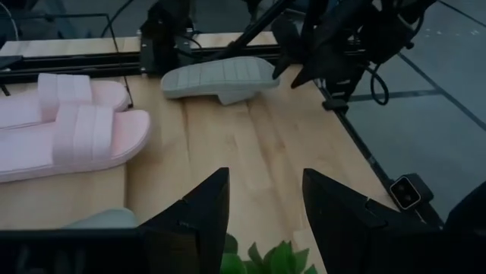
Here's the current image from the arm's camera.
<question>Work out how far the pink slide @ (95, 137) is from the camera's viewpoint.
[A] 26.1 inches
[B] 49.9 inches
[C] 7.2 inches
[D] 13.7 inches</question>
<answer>D</answer>
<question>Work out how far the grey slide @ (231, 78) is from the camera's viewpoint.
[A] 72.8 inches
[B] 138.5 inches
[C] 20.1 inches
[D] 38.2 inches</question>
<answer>C</answer>
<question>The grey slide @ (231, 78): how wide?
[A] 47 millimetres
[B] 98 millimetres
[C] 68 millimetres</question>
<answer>B</answer>
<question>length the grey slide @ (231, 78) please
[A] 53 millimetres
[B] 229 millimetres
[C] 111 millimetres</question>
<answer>B</answer>
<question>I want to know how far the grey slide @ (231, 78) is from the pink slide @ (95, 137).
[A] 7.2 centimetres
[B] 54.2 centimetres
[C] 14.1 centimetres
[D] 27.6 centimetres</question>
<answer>D</answer>
